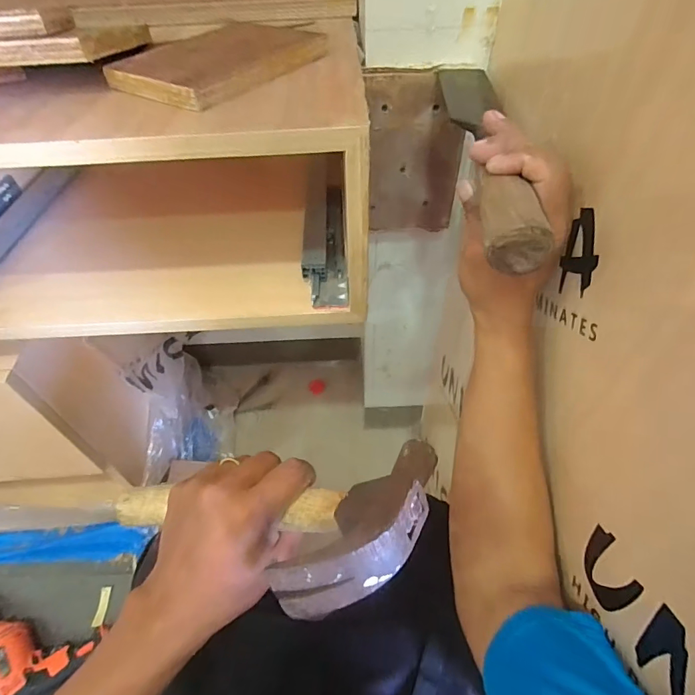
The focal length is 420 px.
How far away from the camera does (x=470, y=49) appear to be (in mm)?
460

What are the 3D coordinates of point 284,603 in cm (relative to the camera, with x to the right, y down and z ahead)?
(-3.4, 13.9, 22.7)

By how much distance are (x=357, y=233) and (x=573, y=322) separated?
0.203 metres

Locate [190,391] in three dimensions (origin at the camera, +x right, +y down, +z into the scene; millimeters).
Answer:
(-420, 118, 1120)

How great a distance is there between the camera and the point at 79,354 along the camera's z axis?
0.667 m

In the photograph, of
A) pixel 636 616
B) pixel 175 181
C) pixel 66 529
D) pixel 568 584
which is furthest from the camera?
pixel 66 529

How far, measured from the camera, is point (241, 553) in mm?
258

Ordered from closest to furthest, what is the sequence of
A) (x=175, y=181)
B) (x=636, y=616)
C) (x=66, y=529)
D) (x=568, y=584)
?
(x=636, y=616) < (x=568, y=584) < (x=175, y=181) < (x=66, y=529)

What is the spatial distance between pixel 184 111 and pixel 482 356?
33.1 centimetres

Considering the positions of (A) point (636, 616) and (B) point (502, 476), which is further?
(B) point (502, 476)

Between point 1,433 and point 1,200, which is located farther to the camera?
point 1,433

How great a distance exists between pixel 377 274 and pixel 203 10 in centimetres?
43.1

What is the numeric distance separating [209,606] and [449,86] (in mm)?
501

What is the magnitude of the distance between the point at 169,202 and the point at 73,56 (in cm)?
24.9

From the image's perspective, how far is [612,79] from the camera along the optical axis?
0.413m

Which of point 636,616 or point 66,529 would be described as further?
point 66,529

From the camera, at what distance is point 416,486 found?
251 millimetres

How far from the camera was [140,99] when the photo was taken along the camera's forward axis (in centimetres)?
37.7

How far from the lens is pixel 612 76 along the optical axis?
414 millimetres

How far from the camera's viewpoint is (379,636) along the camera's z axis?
51.3 cm

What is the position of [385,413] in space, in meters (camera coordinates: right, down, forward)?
(0.092, 0.162, 1.025)

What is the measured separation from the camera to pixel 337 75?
406 millimetres

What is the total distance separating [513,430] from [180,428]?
0.883 m
